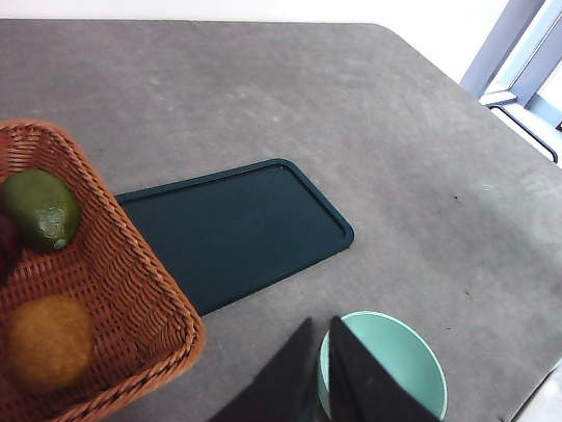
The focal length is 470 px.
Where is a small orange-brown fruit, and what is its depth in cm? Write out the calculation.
Pixel: (47, 340)
Endpoints: (50, 295), (50, 392)
Span in pixels = 392 - 295 = 97 px
Physical span ≈ 6.9 cm
Distance = focal length * physical span / span in pixels = 470 * 6.9 / 97 = 33.4 cm
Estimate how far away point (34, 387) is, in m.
0.316
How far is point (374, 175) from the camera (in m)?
0.714
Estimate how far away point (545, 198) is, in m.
0.864
